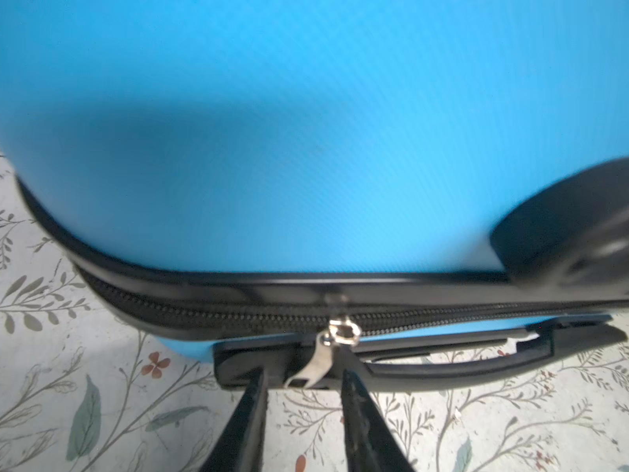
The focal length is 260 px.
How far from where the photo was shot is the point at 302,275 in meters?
0.07

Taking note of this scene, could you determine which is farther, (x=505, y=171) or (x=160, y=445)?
(x=160, y=445)

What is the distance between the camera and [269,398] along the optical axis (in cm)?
15.7

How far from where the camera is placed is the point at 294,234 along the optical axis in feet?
0.20

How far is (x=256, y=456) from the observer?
0.257ft

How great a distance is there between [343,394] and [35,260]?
8.35 inches

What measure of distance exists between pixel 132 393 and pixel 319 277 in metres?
0.14

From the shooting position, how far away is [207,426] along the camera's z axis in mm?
142

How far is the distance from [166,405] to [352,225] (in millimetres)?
151

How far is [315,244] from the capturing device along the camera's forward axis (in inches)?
2.57

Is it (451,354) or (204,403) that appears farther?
(451,354)

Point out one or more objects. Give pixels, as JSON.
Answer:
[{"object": "black handle", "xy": [458, 369]}]

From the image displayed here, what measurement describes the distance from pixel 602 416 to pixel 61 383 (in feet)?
1.18

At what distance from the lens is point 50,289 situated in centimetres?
15.9

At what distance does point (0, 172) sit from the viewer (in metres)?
0.20

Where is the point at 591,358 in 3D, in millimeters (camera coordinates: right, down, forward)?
(234, 97, 233)

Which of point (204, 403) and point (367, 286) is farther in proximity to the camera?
point (204, 403)

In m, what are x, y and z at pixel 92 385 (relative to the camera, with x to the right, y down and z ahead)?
(-0.121, 0.076, 0.139)
